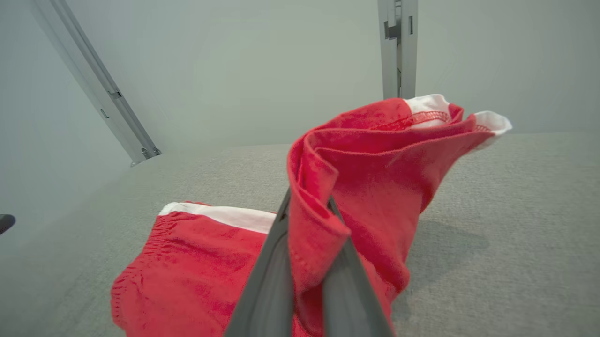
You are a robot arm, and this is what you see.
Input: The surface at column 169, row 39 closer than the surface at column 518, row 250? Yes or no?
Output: no
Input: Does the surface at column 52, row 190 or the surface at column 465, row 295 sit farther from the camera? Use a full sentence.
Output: Of the two, the surface at column 52, row 190 and the surface at column 465, row 295, the farther is the surface at column 52, row 190.
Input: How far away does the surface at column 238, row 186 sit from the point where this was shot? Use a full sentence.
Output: In this image, the depth of the surface at column 238, row 186 is roughly 0.328 m.
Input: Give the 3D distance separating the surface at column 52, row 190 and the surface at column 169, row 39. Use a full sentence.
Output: The surface at column 52, row 190 and the surface at column 169, row 39 are 0.592 m apart.
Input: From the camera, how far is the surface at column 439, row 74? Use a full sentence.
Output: Seen from the camera, the surface at column 439, row 74 lies at a depth of 0.515 m.
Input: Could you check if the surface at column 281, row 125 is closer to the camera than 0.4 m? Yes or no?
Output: no
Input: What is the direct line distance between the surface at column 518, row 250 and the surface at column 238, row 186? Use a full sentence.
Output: The distance of the surface at column 518, row 250 from the surface at column 238, row 186 is about 0.299 m.
